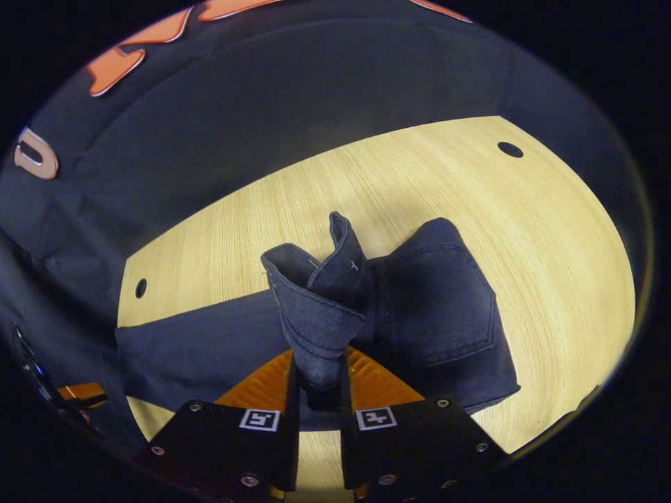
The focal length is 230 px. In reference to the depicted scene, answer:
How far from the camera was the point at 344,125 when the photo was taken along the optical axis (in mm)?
302

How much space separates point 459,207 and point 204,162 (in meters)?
0.377

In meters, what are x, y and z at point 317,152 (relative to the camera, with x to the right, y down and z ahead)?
(-0.026, -0.191, 0.345)

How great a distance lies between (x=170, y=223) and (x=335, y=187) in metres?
0.355

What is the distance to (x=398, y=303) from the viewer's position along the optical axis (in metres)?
0.176

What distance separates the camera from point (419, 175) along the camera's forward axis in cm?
28.9

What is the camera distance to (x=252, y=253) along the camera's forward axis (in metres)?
0.283

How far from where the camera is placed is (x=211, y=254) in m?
0.301

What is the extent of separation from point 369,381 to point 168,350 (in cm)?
30.5

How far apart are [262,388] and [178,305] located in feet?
0.908

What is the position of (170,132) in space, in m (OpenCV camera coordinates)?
(-0.222, -0.194, 0.202)

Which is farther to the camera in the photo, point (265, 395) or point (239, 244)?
point (239, 244)

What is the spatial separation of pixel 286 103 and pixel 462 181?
27.2 centimetres

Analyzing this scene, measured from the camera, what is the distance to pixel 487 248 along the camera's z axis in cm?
21.6

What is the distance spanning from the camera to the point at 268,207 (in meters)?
0.321

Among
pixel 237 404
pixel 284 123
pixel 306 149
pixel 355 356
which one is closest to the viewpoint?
pixel 237 404

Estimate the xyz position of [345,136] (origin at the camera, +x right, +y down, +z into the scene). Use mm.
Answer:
(22, -217, 327)

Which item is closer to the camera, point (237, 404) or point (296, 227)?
point (237, 404)

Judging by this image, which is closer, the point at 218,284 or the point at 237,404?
the point at 237,404

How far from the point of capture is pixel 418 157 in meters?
0.305

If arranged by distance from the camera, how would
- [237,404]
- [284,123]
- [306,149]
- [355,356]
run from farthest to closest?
1. [306,149]
2. [284,123]
3. [355,356]
4. [237,404]

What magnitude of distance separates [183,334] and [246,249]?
0.167m

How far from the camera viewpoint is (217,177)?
321mm
